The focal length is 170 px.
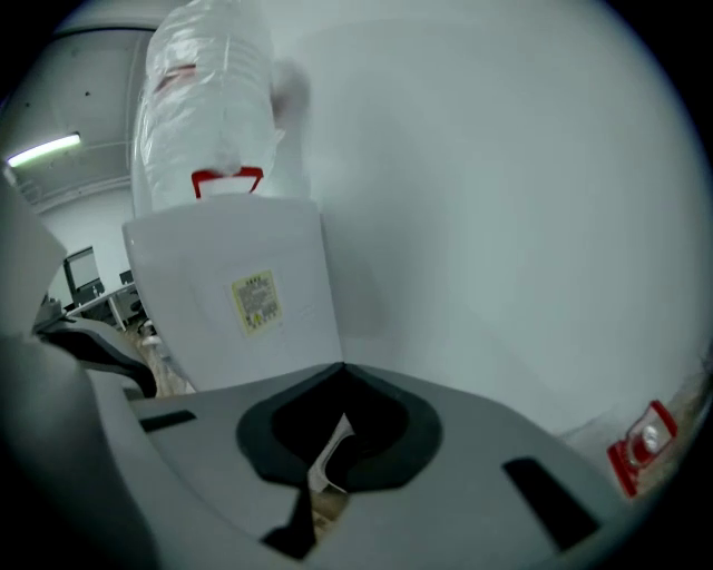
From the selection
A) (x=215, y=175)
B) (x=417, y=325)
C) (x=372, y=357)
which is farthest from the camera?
(x=372, y=357)

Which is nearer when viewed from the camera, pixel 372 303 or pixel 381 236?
pixel 381 236

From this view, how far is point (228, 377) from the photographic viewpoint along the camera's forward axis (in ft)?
0.566

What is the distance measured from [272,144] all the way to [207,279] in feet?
0.734

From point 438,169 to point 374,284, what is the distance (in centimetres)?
19.5

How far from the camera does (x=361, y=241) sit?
0.268m

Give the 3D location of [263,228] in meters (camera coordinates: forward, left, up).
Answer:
(0.200, 0.117, 0.073)

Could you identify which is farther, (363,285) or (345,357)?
(345,357)

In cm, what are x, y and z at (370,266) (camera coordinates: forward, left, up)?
(27.7, -2.9, 2.9)

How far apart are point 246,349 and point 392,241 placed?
0.255 meters

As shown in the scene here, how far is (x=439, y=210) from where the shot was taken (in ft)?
0.642

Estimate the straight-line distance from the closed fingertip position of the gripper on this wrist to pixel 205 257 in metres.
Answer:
0.173

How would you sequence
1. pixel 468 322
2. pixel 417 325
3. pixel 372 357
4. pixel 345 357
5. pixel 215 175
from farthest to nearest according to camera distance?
pixel 345 357, pixel 372 357, pixel 417 325, pixel 468 322, pixel 215 175

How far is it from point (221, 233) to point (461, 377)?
1.418 feet

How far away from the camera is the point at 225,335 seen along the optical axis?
170 mm

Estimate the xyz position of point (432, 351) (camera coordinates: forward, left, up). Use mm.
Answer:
(273, -142, -119)

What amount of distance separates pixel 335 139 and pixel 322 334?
13.96 inches

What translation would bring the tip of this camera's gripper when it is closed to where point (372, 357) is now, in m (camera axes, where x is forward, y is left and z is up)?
(0.245, -0.050, -0.109)

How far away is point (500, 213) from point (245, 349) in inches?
14.46

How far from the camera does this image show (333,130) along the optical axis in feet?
0.713

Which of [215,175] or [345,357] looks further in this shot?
[345,357]

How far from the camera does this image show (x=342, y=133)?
0.213m

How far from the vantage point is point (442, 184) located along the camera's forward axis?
0.181 m

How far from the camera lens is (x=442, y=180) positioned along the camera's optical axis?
17.9 cm

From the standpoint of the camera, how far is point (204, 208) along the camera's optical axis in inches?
5.25

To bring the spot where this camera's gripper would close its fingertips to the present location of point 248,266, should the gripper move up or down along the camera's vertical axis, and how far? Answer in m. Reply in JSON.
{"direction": "up", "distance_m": 0.075}

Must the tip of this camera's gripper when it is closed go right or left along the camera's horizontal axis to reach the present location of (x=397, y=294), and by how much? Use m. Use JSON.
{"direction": "right", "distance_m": 0.079}
